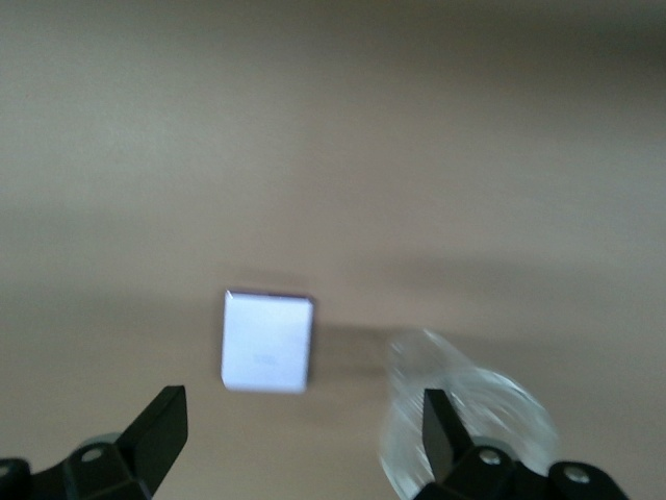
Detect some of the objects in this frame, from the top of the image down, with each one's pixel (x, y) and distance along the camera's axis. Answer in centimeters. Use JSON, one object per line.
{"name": "white square box", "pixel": [266, 338], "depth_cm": 35.7}
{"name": "clear plastic bag", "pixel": [493, 408], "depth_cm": 23.9}

